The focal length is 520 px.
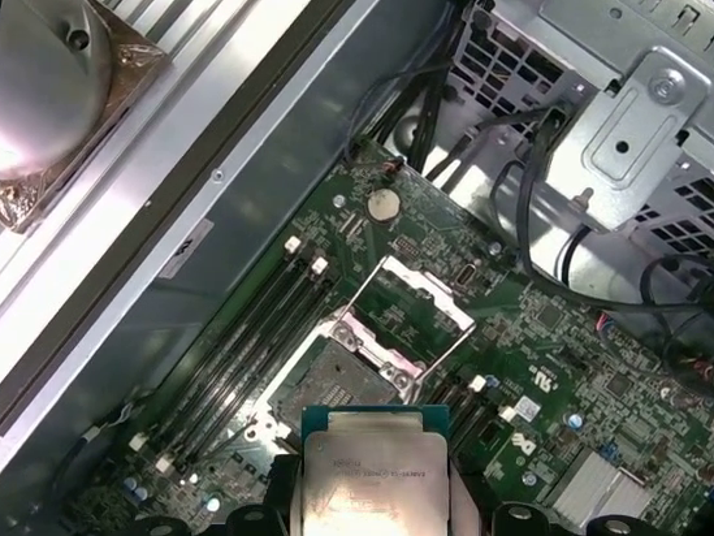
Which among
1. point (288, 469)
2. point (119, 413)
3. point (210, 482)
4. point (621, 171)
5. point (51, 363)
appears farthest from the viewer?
point (210, 482)

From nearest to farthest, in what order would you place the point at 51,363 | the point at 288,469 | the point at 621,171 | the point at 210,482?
the point at 288,469
the point at 51,363
the point at 621,171
the point at 210,482

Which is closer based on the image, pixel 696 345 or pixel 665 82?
pixel 665 82

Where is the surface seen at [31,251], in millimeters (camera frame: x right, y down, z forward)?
(-222, -11, 346)

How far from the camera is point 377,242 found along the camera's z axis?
32.2 cm

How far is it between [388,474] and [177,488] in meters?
0.21

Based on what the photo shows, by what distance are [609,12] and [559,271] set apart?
15.0cm

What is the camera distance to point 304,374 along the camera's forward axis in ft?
1.02

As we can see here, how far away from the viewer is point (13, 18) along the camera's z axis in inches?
10.60

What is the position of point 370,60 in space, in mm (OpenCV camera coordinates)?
(6, -99, 247)

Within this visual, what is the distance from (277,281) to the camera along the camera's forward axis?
31.7 centimetres

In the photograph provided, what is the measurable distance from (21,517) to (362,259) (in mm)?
224

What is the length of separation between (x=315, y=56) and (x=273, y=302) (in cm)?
17.0

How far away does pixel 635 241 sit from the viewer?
33.9cm

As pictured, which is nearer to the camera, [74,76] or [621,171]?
[621,171]

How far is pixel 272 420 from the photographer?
30.8 cm

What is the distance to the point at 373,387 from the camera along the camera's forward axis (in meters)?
0.31

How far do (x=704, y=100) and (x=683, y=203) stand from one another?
0.190 ft

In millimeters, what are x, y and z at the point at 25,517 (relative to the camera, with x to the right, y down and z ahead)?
(-165, 124, 248)

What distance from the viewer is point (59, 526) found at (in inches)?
10.41

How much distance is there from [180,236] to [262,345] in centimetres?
15.4

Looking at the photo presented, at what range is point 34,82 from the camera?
291 mm

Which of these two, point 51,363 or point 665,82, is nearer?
point 51,363
